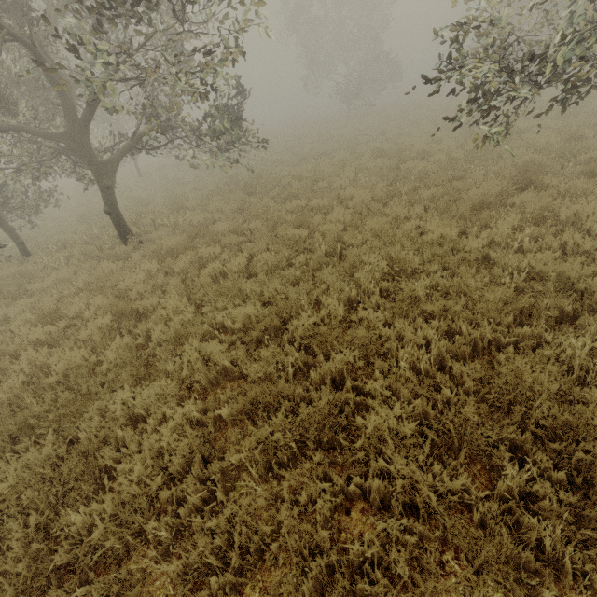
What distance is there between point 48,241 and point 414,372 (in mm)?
14310

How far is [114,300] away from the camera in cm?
629

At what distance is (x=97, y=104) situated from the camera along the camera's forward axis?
297 inches

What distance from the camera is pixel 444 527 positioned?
2.56m

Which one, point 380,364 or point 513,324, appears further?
point 513,324

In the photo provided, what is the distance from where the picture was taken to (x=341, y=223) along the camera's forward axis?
7586 millimetres

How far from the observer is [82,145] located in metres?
8.37

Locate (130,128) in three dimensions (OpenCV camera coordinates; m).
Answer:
(-13.42, -13.57, 23.80)

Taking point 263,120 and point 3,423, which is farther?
point 263,120

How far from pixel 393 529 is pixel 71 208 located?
22466 mm

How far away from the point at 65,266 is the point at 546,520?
11.9 meters

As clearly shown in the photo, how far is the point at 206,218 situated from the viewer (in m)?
11.0

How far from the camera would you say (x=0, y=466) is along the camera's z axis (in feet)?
11.7

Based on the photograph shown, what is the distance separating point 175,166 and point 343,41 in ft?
75.0

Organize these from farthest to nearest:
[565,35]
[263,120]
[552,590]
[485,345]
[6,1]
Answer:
1. [263,120]
2. [6,1]
3. [565,35]
4. [485,345]
5. [552,590]

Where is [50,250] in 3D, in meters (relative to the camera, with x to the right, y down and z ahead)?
(-9.45, -1.83, 11.39)

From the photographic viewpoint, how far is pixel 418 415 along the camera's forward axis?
10.4 feet

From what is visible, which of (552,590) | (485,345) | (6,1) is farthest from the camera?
(6,1)

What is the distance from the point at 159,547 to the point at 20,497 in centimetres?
191

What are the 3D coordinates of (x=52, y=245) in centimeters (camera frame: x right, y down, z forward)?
(-933, -200, 1133)

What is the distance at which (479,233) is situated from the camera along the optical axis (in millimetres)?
6074

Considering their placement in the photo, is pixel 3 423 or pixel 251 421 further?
pixel 3 423

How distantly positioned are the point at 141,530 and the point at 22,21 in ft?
36.1
